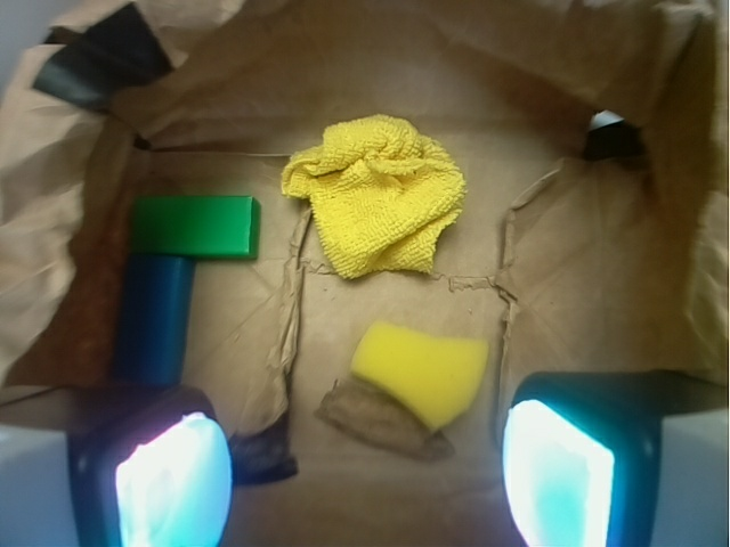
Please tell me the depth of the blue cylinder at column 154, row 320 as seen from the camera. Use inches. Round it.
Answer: Looks like 7 inches.
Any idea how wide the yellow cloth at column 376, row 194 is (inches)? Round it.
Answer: Close to 3 inches.
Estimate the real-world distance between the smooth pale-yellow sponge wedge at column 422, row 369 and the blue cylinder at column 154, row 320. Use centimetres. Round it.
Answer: I get 13 centimetres.
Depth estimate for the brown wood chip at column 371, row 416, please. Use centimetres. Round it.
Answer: Close to 17 centimetres.
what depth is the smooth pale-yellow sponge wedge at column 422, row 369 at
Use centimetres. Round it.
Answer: 16 centimetres from the camera.
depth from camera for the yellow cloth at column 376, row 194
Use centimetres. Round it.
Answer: I'd estimate 16 centimetres.
